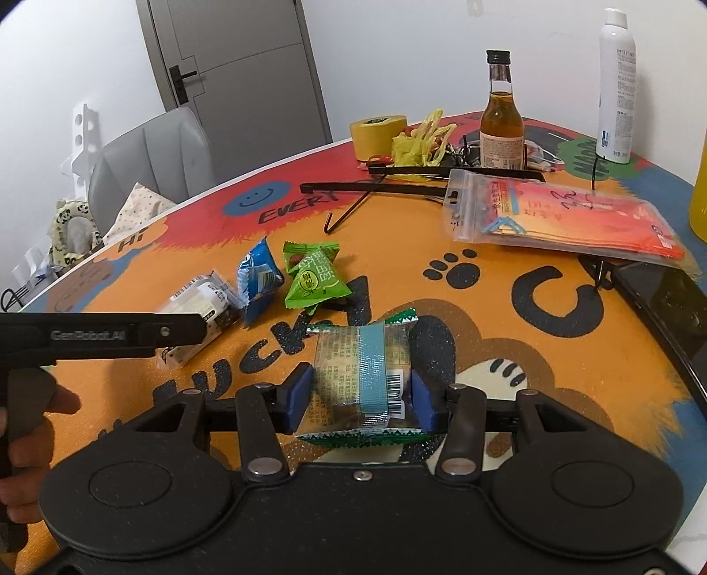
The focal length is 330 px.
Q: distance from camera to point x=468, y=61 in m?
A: approx. 0.654 m
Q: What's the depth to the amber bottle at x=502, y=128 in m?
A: approx. 0.296 m
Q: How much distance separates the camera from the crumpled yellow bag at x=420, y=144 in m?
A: approx. 0.346 m
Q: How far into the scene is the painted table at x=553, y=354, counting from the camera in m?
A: approx. 0.165 m
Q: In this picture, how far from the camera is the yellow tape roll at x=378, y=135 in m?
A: approx. 0.401 m
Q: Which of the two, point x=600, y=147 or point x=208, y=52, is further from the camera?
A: point x=208, y=52
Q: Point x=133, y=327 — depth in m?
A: approx. 0.133 m
